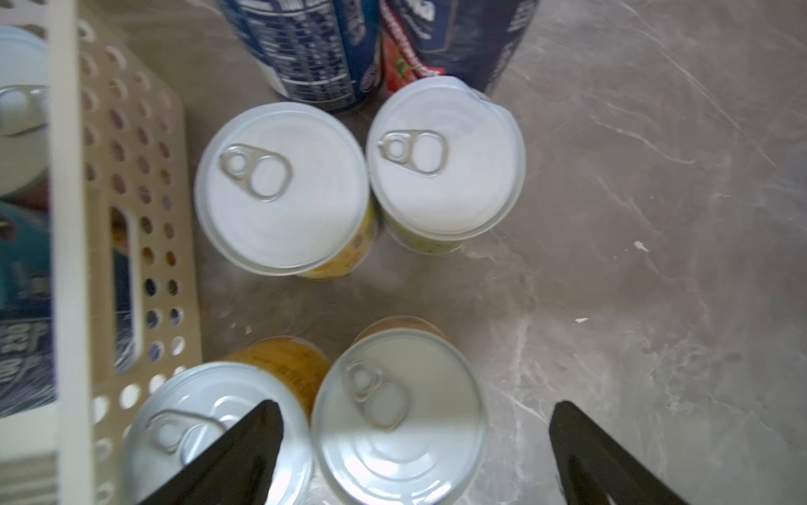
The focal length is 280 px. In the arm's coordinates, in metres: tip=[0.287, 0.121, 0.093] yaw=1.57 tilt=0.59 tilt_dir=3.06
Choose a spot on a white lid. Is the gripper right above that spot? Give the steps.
White lid: at (281, 237)
Going straight down, the gripper lands at: (408, 385)
Gap right in the image ~ -0.059 m
Gap up in the image ~ 0.061 m
Image right, in the arm's axes = (cos(yaw), sin(yaw)) = (cos(1.57), sin(1.57)) = (0.001, 1.000)
Image up, in the arm's axes = (-sin(yaw), cos(yaw)) = (-1.000, 0.001)
Move = gap right * image right + gap up * image up = -0.059 * (0.001, 1.000) + 0.061 * (-1.000, 0.001) = (-0.061, -0.059) m
Target = tip + move = (0.287, 0.121) + (-0.061, -0.059) = (0.226, 0.062) m
Distance to move = sqrt((-0.061)**2 + (-0.059)**2) = 0.085 m
Lined up (within 0.02 m)? 0.085 >= 0.02, so no
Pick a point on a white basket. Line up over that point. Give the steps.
White basket: at (107, 91)
Going straight down, the gripper lands at: (408, 385)
Gap right in the image ~ -0.133 m
Gap up in the image ~ 0.117 m
Image right, in the arm's axes = (cos(yaw), sin(yaw)) = (cos(1.57), sin(1.57)) = (0.001, 1.000)
Image up, in the arm's axes = (-sin(yaw), cos(yaw)) = (-1.000, 0.001)
Move = gap right * image right + gap up * image up = -0.133 * (0.001, 1.000) + 0.117 * (-1.000, 0.001) = (-0.117, -0.133) m
Target = tip + move = (0.287, 0.121) + (-0.117, -0.133) = (0.170, -0.012) m
Distance to move = sqrt((-0.117)**2 + (-0.133)**2) = 0.177 m
Lined up before moving (within 0.02 m)? 0.177 >= 0.02, so no
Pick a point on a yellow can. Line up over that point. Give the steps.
Yellow can: at (287, 356)
Going straight down, the gripper lands at: (408, 385)
Gap right in the image ~ -0.062 m
Gap up in the image ~ 0.007 m
Image right, in the arm's axes = (cos(yaw), sin(yaw)) = (cos(1.57), sin(1.57)) = (0.001, 1.000)
Image up, in the arm's axes = (-sin(yaw), cos(yaw)) = (-1.000, 0.001)
Move = gap right * image right + gap up * image up = -0.062 * (0.001, 1.000) + 0.007 * (-1.000, 0.001) = (-0.007, -0.062) m
Target = tip + move = (0.287, 0.121) + (-0.007, -0.062) = (0.280, 0.059) m
Distance to move = sqrt((-0.007)**2 + (-0.062)**2) = 0.062 m
Lined up before moving (within 0.02 m)? 0.062 >= 0.02, so no
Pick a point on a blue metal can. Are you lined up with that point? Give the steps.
Blue metal can: at (312, 41)
Going straight down, the gripper lands at: (408, 385)
Gap right in the image ~ -0.049 m
Gap up in the image ~ 0.150 m
Image right, in the arm's axes = (cos(yaw), sin(yaw)) = (cos(1.57), sin(1.57)) = (0.001, 1.000)
Image up, in the arm's axes = (-sin(yaw), cos(yaw)) = (-1.000, 0.001)
Move = gap right * image right + gap up * image up = -0.049 * (0.001, 1.000) + 0.150 * (-1.000, 0.001) = (-0.150, -0.049) m
Target = tip + move = (0.287, 0.121) + (-0.150, -0.049) = (0.137, 0.072) m
Distance to move = sqrt((-0.150)**2 + (-0.049)**2) = 0.158 m
Lined up (within 0.02 m)? 0.158 >= 0.02, so no
